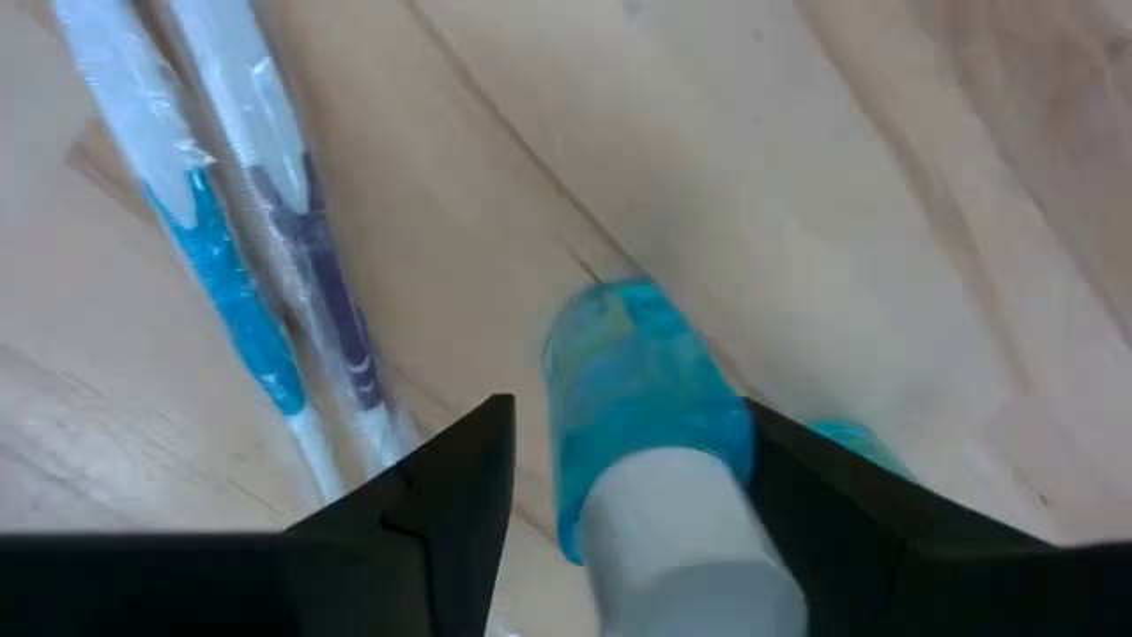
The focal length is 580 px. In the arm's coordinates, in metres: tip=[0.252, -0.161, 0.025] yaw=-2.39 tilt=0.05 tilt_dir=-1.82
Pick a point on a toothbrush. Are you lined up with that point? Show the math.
Toothbrush: at (124, 68)
Where the gripper would land: (602, 344)
Error right in the image ≈ -0.096 m
Error up in the image ≈ 0.063 m
Image right, in the arm's axes = (cos(yaw), sin(yaw)) = (cos(-2.39), sin(-2.39)) = (-0.731, -0.683)
Image up, in the arm's axes = (-sin(yaw), cos(yaw)) = (0.683, -0.731)
Move = error right * image right + error up * image up = -0.096 * (-0.731, -0.683) + 0.063 * (0.683, -0.731) = (0.113, 0.020) m
Goal = tip + move = (0.252, -0.161) + (0.113, 0.020) = (0.365, -0.141) m
Length of the move = sqrt(0.113^2 + 0.020^2) = 0.115 m
Lined up (within 0.02 m)? 0.115 >= 0.02, so no
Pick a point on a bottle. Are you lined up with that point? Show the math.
Bottle: at (662, 531)
Where the gripper would land: (602, 344)
Error right in the image ≈ -0.002 m
Error up in the image ≈ 0.011 m, after correcting for the viewing angle (in raw pixels, the point is below the landing spot)
Image right, in the arm's axes = (cos(yaw), sin(yaw)) = (cos(-2.39), sin(-2.39)) = (-0.731, -0.683)
Image up, in the arm's axes = (-sin(yaw), cos(yaw)) = (0.683, -0.731)
Move = error right * image right + error up * image up = -0.002 * (-0.731, -0.683) + 0.011 * (0.683, -0.731) = (0.009, -0.007) m
Goal = tip + move = (0.252, -0.161) + (0.009, -0.007) = (0.261, -0.168) m
Length of the move = sqrt(0.009^2 + (-0.007)^2) = 0.011 m
Lined up (within 0.02 m)? 0.011 < 0.02, so yes
